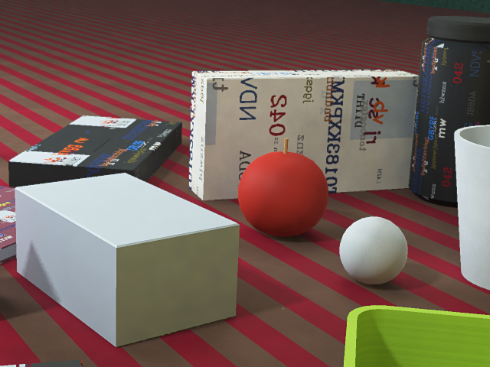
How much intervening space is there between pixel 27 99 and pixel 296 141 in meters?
0.490

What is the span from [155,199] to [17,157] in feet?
0.797

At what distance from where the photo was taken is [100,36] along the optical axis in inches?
70.82

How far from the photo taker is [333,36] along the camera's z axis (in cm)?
201.7

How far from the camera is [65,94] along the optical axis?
111.1 cm

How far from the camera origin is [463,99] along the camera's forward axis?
0.660 meters

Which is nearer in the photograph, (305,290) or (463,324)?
(463,324)

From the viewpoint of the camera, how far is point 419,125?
693 mm

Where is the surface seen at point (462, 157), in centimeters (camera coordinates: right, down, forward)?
(12.7, -1.5, 51.4)

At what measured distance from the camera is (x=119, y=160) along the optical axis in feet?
2.294

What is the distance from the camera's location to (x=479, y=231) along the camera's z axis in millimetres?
514

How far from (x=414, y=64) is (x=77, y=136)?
3.034 ft

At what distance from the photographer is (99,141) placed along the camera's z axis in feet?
2.492

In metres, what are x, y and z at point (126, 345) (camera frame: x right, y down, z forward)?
(-0.057, 0.079, 0.428)

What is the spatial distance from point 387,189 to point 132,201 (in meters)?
0.304

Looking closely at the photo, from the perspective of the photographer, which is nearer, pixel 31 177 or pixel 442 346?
pixel 442 346

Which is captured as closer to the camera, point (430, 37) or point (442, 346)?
point (442, 346)
